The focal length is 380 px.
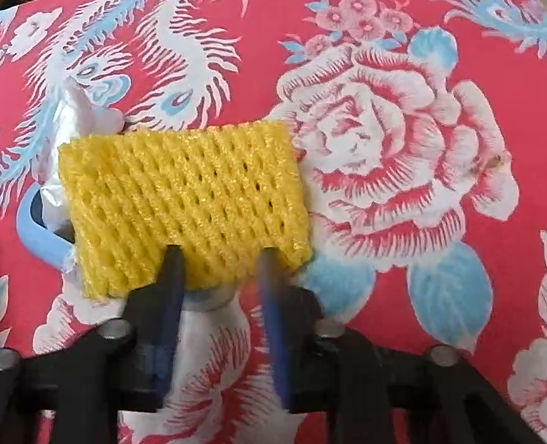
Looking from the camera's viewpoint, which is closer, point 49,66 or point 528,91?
point 528,91

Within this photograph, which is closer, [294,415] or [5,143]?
[294,415]

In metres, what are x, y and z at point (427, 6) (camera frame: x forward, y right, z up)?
(0.187, 0.098, 0.124)

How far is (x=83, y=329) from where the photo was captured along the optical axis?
0.450 ft

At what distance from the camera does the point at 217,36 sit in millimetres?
201

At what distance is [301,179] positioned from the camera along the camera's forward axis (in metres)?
0.152

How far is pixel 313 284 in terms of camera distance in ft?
0.439

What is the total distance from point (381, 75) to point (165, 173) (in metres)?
0.114

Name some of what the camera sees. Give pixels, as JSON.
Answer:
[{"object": "yellow foam net", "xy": [185, 206]}]

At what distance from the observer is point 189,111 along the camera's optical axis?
17.8 cm

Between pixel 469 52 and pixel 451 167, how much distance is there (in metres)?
0.077

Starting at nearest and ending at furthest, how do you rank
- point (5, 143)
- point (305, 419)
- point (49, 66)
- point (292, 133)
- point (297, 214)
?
point (305, 419), point (297, 214), point (292, 133), point (5, 143), point (49, 66)

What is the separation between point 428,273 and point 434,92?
3.41 inches

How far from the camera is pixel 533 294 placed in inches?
4.57

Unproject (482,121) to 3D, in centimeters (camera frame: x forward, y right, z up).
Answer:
(14.9, 9.7, 4.1)

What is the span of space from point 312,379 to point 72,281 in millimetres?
112

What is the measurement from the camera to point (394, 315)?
12.5 centimetres

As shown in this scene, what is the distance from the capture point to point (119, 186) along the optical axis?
12.4cm
